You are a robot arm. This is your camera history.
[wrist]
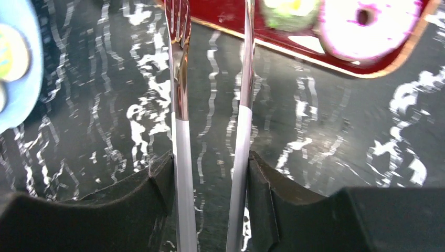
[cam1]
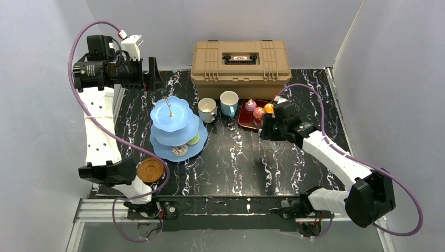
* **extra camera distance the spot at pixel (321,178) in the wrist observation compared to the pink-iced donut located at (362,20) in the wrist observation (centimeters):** 6.9
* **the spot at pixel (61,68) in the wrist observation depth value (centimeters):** 29.6
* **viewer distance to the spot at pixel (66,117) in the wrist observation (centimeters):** 31.3
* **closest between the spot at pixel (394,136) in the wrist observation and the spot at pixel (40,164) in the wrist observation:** spot at pixel (394,136) in the wrist observation
